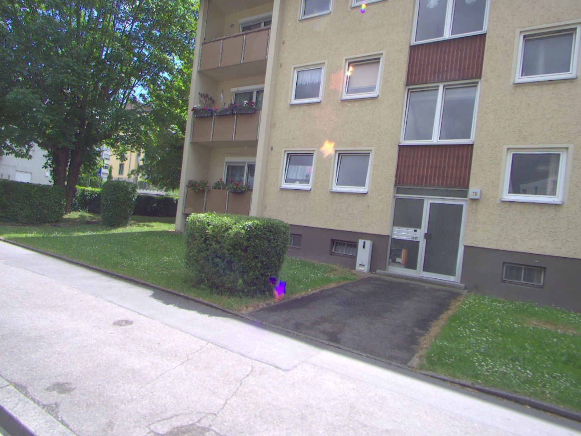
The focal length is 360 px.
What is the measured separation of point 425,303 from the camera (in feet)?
22.7

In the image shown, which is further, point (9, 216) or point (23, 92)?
point (9, 216)

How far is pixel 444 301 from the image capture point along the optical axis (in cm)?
726

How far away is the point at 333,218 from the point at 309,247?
1.19 m

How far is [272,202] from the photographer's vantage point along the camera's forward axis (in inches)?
485

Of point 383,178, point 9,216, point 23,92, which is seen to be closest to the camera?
point 383,178

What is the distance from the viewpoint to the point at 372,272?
10.1 meters

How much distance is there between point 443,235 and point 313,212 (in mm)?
3885

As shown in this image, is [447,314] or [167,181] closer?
[447,314]

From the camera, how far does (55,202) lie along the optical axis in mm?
13596

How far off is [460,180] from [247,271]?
6.52m

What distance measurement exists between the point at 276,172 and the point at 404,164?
4.30 meters

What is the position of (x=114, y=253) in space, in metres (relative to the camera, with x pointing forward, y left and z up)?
(8.40, 4.14, -0.81)

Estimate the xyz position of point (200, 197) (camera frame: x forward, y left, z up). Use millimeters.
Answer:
(13848, 3453, 753)

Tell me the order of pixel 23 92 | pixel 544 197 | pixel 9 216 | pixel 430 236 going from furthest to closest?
pixel 9 216
pixel 23 92
pixel 430 236
pixel 544 197

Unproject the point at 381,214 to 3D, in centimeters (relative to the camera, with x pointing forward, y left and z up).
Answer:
(1030, -262, 9)

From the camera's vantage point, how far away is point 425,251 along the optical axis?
975cm

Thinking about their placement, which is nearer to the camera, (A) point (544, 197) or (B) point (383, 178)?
(A) point (544, 197)

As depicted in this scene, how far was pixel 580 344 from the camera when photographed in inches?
195

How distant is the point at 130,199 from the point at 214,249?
882cm

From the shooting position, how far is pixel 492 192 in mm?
8873

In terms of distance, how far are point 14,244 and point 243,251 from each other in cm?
659

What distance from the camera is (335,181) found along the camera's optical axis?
441 inches
